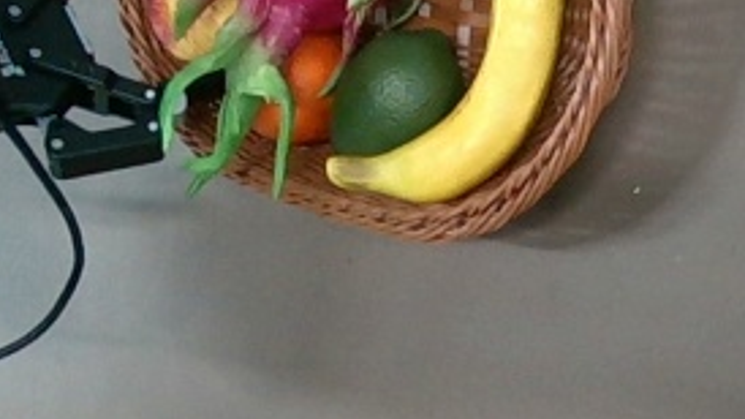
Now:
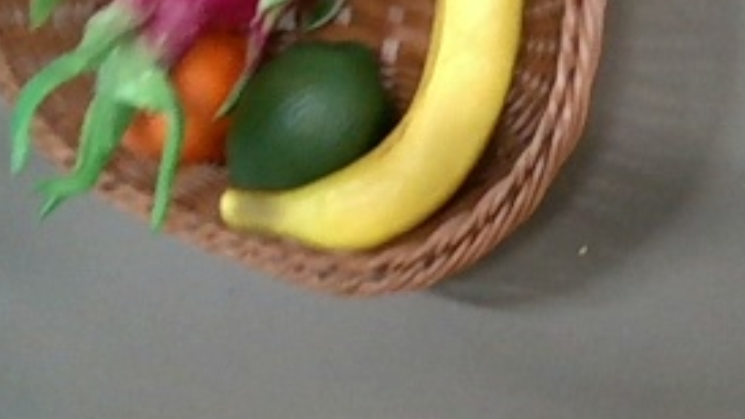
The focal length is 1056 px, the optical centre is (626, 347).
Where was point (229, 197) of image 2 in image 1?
[332, 162]
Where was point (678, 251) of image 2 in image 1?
[716, 183]
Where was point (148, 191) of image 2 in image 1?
[270, 166]
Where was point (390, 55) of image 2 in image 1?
[464, 39]
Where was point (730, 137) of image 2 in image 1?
out of view
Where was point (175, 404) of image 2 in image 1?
[311, 363]
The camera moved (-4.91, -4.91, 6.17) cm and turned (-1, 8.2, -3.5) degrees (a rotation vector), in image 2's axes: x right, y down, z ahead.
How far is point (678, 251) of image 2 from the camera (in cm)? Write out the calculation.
Match in image 1: (716, 183)
Lens distortion: small
Corrected for the turn = (716, 183) rotated by (1, -8.2, 3.5) degrees = (575, 166)
Parallax in x = 575 − 678 = -103 px
Pixels from centre = 575 − 626 = -51 px
Depth = (focal length × move right − pixels from centre × move ahead) / parallax = (1056 × (-4.91) − (-51) × 6.17) / (-103) = (-5184.96 − (-314.67)) / (-103) = -4870.29 / (-103) = 47.3 cm
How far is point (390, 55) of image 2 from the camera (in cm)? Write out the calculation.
Match in image 1: (464, 39)
Lens distortion: small
Corrected for the turn = (464, 39) rotated by (1, -8.2, 3.5) degrees = (324, -6)
Parallax in x = 324 − 390 = -66 px
Pixels from centre = 324 − 626 = -302 px
Depth = (focal length × move right − pixels from centre × move ahead) / parallax = (1056 × (-4.91) − (-302) × 6.17) / (-66) = (-5184.96 − (-1863.34)) / (-66) = -3321.62 / (-66) = 50.3 cm
